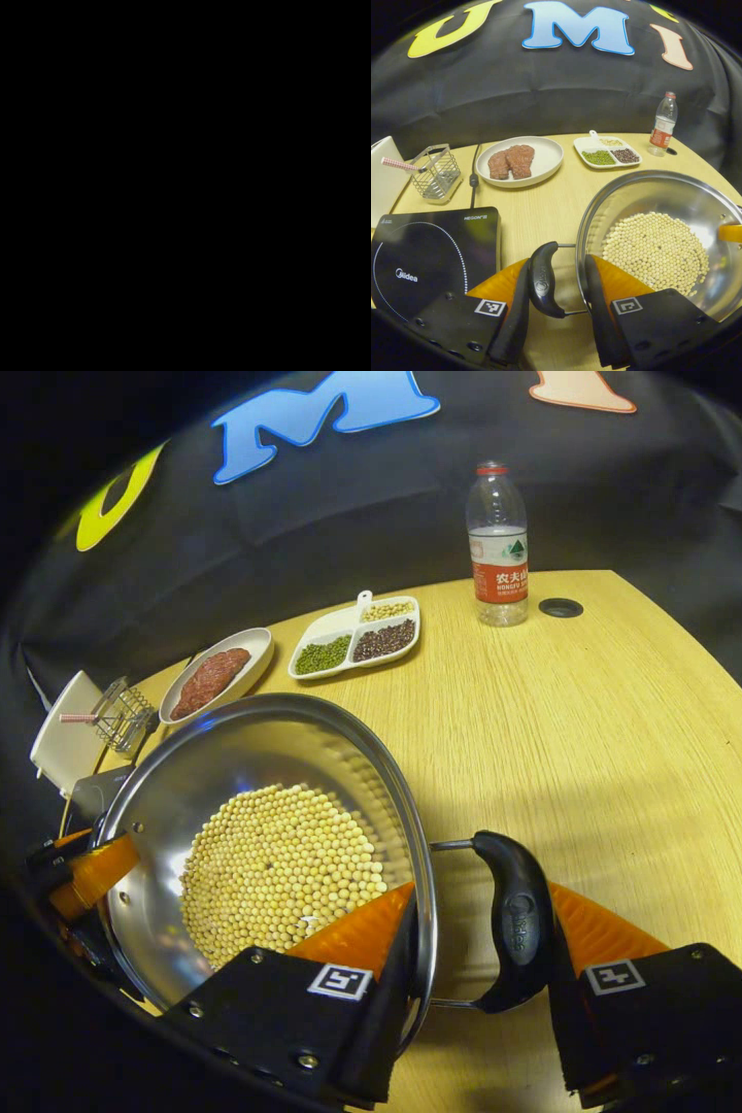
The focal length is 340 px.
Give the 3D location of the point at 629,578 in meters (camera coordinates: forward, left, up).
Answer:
(0.355, -0.394, 0.321)

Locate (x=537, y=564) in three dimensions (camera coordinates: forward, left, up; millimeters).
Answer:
(403, -237, 327)

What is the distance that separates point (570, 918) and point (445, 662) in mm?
289

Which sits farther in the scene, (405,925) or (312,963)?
(405,925)

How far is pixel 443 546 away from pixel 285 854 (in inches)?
19.02

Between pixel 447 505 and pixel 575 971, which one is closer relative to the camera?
pixel 575 971

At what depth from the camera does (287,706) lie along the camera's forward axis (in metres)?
0.211

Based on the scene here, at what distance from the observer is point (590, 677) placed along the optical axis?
0.793 feet

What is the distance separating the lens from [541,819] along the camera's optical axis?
0.181 metres

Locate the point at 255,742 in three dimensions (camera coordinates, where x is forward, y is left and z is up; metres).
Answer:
(0.240, 0.088, 0.000)

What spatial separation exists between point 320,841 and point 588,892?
168mm

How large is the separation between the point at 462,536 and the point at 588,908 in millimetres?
513

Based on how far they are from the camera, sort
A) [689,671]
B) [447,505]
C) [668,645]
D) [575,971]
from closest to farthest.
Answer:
[575,971] < [689,671] < [668,645] < [447,505]

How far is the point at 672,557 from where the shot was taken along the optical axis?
276 millimetres

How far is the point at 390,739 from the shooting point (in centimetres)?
27.6

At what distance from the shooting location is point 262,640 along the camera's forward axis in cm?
48.1

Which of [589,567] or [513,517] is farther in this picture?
[589,567]

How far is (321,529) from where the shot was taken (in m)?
0.400

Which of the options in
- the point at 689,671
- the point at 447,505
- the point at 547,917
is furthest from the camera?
the point at 447,505

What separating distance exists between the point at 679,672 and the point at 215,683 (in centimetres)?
56.4

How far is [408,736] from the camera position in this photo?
0.271 m

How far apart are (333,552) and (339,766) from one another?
41.7cm

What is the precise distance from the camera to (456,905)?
6.59 inches
